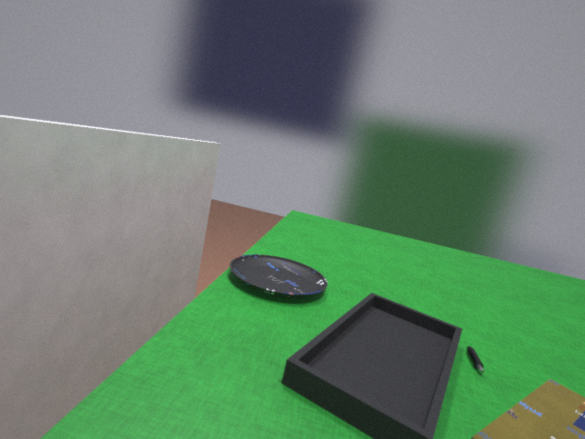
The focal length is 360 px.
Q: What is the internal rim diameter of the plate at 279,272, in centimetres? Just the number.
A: 14.1
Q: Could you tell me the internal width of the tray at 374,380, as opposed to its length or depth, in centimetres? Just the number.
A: 10.7
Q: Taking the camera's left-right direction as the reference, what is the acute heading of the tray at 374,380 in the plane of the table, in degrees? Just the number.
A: 59
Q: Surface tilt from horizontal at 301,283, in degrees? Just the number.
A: 0
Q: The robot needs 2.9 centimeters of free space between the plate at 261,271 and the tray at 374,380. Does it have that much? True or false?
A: true
